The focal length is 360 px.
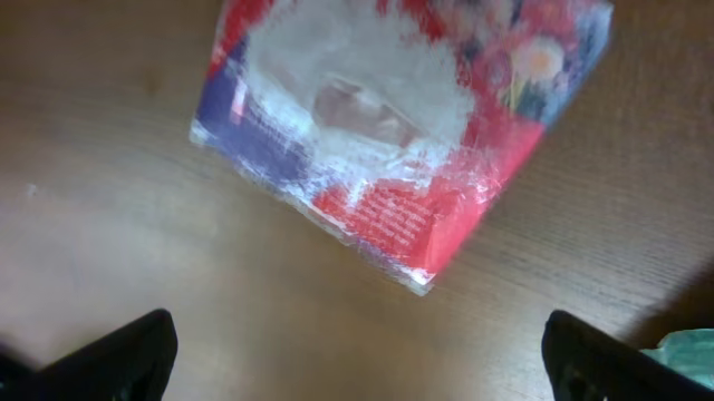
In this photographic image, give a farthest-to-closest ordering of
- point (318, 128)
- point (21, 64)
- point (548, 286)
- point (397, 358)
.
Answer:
point (21, 64) > point (397, 358) > point (548, 286) > point (318, 128)

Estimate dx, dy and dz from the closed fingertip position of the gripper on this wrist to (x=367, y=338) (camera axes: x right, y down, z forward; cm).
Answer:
(1.0, 5.9, 15.1)

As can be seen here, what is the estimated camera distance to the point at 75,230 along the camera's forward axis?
1.028ft

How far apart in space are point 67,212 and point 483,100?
1.143ft

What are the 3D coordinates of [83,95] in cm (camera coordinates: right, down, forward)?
(-19.6, -7.6, 25.9)

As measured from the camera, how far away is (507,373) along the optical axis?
219 mm

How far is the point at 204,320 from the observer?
29.5 cm

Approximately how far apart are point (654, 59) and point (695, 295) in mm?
114

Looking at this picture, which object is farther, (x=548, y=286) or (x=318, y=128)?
(x=548, y=286)

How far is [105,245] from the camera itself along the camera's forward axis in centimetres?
30.6

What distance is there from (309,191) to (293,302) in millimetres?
132

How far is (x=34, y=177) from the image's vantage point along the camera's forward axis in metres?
0.31

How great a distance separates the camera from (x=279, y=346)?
27.7 cm

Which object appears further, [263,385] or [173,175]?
[263,385]

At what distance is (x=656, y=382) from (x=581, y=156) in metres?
0.13

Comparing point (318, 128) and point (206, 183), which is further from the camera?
point (206, 183)

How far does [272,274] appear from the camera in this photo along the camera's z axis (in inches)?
10.03

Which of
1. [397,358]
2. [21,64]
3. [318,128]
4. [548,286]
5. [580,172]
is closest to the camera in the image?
[318,128]

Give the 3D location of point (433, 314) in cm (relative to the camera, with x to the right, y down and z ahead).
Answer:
(4.9, 7.1, 22.3)

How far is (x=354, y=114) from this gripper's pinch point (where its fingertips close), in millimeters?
77

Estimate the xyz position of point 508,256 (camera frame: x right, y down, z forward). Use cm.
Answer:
(8.4, 3.1, 19.6)

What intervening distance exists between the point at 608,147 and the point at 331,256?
16.0 cm

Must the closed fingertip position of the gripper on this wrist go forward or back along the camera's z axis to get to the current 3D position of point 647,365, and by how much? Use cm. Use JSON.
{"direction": "back", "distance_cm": 3.0}

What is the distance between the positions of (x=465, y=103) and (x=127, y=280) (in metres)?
0.32

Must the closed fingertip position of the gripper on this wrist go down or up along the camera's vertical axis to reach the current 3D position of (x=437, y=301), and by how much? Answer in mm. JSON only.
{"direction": "down", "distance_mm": 27}

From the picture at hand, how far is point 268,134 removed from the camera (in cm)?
15.0

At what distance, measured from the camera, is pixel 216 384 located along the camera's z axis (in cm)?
31.9
